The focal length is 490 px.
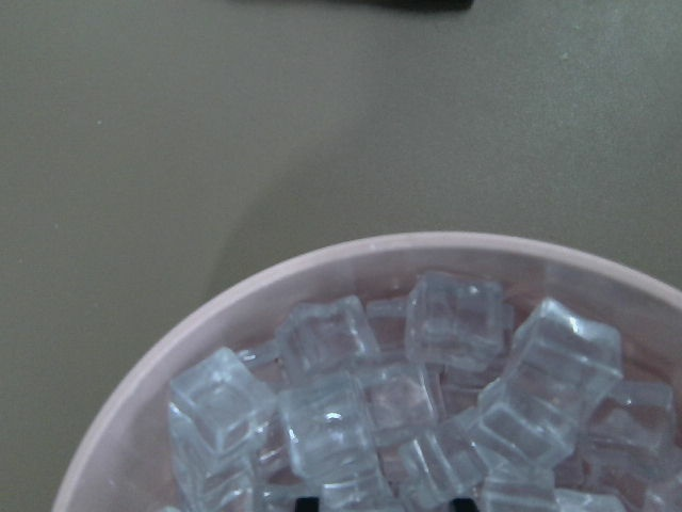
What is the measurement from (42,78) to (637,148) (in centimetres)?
27.3

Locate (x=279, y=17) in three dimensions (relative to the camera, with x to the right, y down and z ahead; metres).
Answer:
(-0.028, -0.107, 0.224)

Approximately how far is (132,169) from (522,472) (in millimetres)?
204

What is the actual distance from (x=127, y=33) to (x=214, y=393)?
177mm

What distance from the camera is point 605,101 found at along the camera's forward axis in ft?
0.659

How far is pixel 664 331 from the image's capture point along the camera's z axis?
0.609 feet

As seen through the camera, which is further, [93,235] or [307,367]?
[93,235]

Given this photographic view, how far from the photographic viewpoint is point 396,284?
198 millimetres

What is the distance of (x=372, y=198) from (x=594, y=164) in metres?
0.091

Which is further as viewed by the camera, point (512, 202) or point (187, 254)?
point (187, 254)

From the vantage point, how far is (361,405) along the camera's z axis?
0.164 metres

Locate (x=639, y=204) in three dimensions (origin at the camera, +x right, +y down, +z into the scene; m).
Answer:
(0.119, -0.020, 0.197)

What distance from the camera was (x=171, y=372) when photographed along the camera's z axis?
179mm

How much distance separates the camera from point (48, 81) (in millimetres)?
240

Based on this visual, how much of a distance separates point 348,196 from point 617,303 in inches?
4.54

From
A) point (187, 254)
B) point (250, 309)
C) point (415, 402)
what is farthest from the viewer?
point (187, 254)

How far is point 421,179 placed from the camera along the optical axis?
0.210m

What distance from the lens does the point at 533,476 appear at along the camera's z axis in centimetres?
15.6

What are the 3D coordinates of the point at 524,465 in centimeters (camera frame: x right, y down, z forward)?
(5.8, 6.7, 15.6)

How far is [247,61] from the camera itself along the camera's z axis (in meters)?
0.225

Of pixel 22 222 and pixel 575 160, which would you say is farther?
pixel 22 222

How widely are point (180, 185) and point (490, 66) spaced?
0.480 feet

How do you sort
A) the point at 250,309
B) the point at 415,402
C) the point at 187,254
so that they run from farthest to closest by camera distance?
the point at 187,254
the point at 250,309
the point at 415,402
